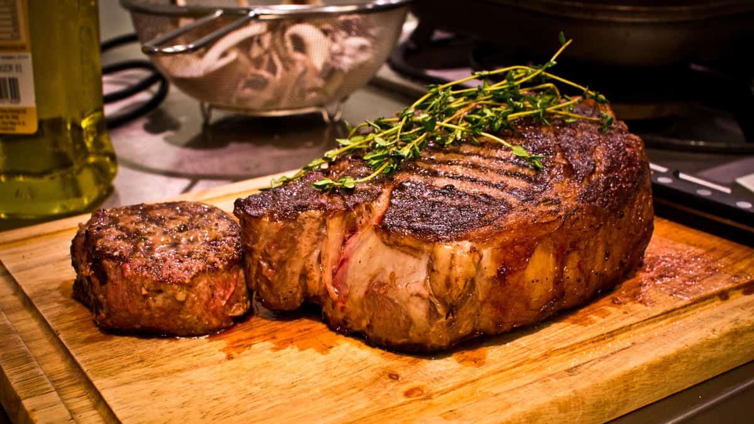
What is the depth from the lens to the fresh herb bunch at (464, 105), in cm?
67.1
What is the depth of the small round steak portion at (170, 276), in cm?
62.1
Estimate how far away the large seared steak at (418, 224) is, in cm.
61.9
